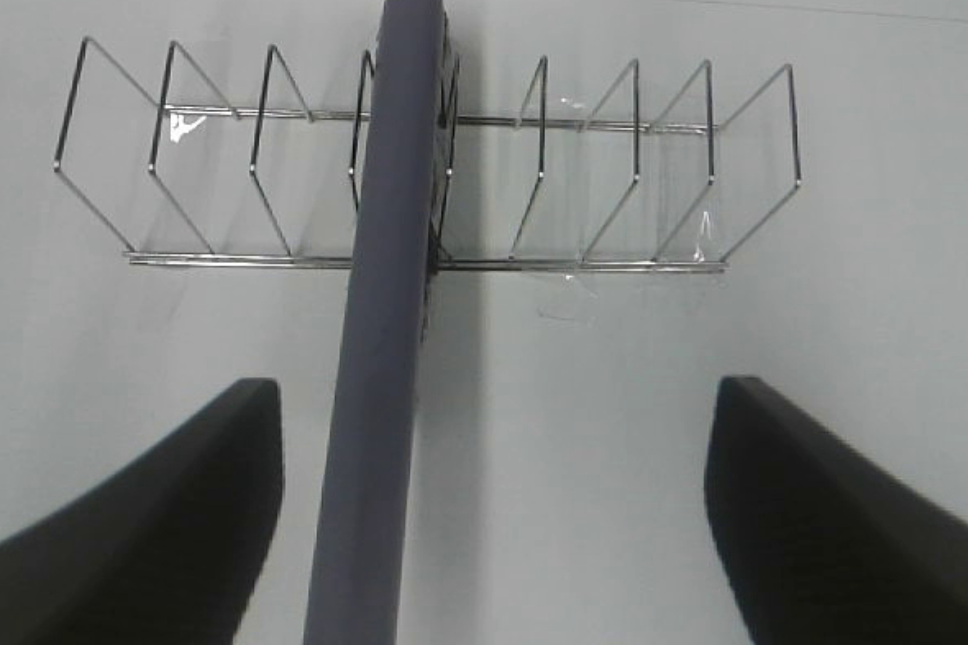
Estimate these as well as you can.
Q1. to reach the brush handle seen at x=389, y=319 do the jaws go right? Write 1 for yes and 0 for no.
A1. 0

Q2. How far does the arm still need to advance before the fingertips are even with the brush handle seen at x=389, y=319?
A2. 154 millimeters

